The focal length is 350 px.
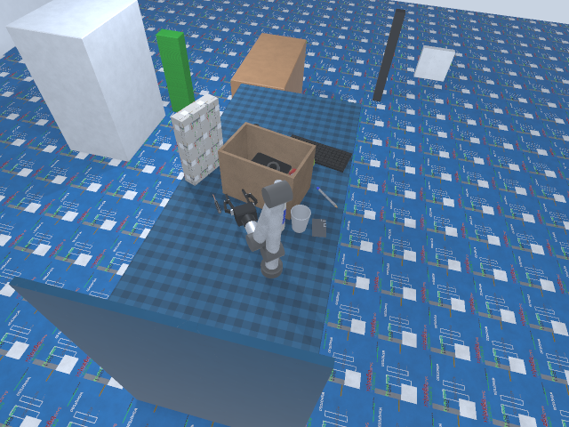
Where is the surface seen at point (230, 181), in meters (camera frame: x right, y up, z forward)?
(-0.206, 0.124, 1.351)

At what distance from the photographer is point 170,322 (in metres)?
0.713

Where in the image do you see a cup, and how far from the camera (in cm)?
(300, 214), 132.0 cm

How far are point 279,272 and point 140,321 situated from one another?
529mm

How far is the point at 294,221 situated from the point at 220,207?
315mm

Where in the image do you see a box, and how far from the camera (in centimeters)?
[198,137], 132.8 centimeters

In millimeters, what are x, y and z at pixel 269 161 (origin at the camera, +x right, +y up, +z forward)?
(-56, 199, 1350)

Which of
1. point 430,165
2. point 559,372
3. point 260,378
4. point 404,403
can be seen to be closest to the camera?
point 260,378

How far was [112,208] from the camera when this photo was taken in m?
2.190

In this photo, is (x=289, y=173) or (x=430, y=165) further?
(x=430, y=165)

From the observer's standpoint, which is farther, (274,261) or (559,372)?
(559,372)

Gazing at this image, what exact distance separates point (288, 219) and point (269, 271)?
0.264m

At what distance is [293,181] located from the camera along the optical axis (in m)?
1.201

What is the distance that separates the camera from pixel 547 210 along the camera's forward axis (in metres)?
2.353

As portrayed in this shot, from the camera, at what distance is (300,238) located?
51.21 inches

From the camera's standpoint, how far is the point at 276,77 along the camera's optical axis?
86.67 inches

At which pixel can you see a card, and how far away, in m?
[319,228], 1.336 m

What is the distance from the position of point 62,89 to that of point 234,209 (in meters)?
1.650

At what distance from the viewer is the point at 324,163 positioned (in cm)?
155.6

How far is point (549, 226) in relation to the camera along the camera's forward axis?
2.262 metres
